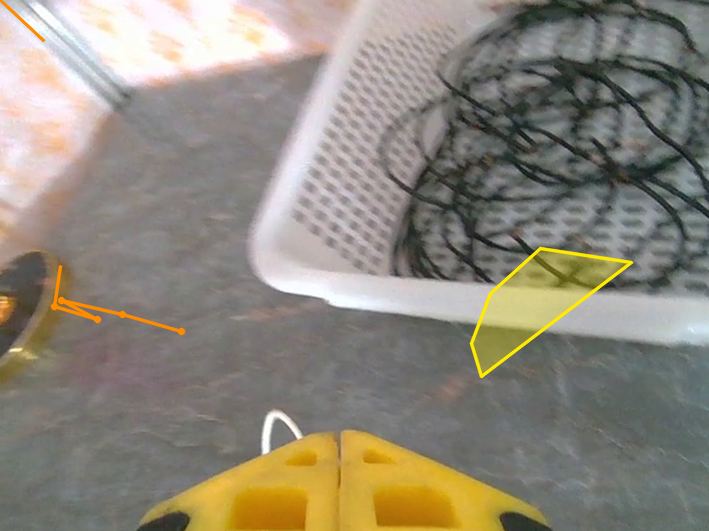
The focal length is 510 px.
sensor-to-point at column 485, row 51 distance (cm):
41.7
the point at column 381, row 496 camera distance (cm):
7.0
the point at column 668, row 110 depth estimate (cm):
31.7
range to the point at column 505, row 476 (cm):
26.1
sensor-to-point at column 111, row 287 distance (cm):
49.4
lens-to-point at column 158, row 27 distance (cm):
62.5
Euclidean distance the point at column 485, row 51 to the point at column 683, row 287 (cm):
25.1
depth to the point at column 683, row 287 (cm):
26.4
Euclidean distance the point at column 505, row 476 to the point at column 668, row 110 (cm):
24.3
